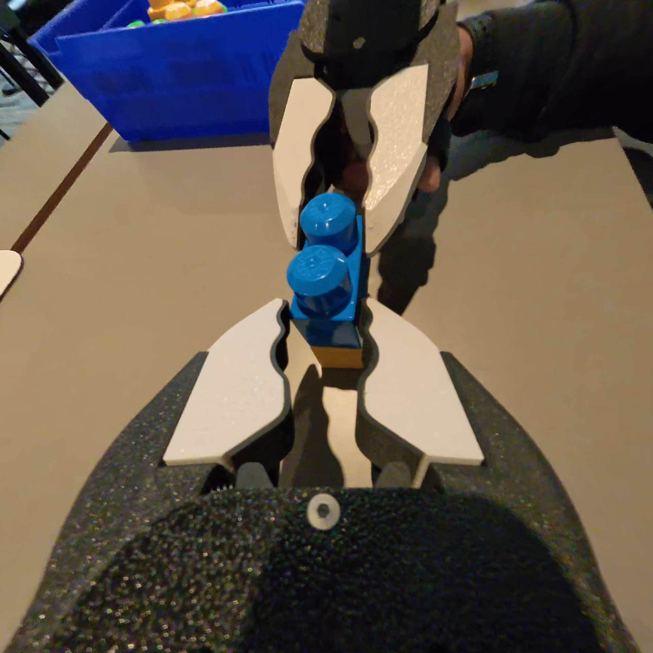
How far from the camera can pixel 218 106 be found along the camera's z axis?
30.6 cm

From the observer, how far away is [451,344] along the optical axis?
0.619 feet

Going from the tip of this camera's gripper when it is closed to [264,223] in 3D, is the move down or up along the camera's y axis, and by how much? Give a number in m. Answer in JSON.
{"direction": "up", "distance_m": 0.090}

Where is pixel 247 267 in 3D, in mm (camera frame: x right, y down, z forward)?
(-70, -52, 243)

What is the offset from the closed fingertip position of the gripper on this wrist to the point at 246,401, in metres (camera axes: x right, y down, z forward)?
(-0.022, 0.030, -0.068)

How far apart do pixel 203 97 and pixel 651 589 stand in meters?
0.498

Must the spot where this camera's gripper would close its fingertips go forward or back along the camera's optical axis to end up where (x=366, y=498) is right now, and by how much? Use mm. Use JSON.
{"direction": "back", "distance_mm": 92}

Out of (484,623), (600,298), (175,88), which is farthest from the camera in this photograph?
(175,88)

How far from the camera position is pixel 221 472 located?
6.2 cm

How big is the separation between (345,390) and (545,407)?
12.1cm

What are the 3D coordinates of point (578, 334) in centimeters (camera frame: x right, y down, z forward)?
(16.5, 0.5, 18.0)

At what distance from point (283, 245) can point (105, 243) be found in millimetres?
191

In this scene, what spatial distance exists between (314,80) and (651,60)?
0.251 m

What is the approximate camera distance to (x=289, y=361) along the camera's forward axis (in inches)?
7.87

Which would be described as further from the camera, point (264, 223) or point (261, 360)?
point (264, 223)

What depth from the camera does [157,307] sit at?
0.237 m

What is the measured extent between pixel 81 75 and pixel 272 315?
15.46 inches

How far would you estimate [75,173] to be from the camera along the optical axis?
0.348 metres

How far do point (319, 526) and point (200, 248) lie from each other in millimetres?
266

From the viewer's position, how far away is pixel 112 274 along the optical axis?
0.261m

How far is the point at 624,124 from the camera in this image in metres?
0.236

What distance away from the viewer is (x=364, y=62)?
0.142m

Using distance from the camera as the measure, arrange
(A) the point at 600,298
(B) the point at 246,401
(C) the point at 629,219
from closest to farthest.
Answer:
(B) the point at 246,401 → (A) the point at 600,298 → (C) the point at 629,219

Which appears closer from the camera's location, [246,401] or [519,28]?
[246,401]

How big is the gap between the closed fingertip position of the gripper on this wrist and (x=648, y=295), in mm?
220

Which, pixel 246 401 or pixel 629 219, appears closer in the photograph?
pixel 246 401

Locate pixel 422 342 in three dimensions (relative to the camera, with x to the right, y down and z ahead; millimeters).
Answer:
(35, 6, 100)
